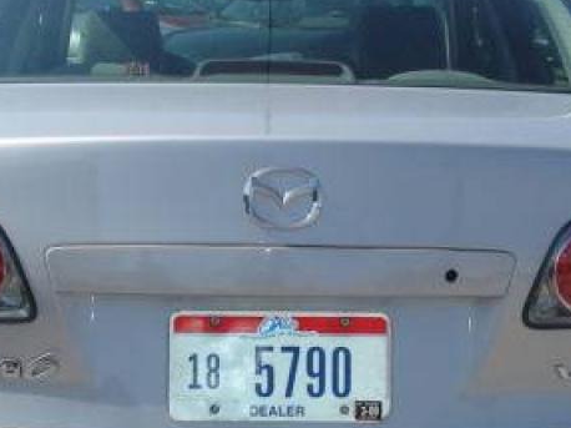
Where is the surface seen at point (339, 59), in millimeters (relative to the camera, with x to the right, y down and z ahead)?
(121, -344, 3313)

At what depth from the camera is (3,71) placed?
3.27 meters

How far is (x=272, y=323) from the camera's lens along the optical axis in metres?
2.37

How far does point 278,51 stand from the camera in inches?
133

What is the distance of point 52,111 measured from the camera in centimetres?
263

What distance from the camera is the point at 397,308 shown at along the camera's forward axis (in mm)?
2370

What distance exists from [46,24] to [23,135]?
1.09 meters

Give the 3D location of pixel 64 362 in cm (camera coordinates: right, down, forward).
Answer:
(-36, 24, 238)

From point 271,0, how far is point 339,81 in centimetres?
50

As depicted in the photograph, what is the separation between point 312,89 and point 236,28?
2.14 feet

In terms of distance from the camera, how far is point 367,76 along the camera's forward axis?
327 centimetres

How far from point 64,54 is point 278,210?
120cm

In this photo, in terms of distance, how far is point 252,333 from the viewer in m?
2.37

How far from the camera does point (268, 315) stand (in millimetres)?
2364

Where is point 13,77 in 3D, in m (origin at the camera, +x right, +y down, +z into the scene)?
(-0.58, -0.29, 3.16)

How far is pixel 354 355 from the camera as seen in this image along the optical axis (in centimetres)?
237

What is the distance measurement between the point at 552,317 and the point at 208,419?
59 centimetres

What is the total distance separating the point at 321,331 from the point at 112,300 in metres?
0.34
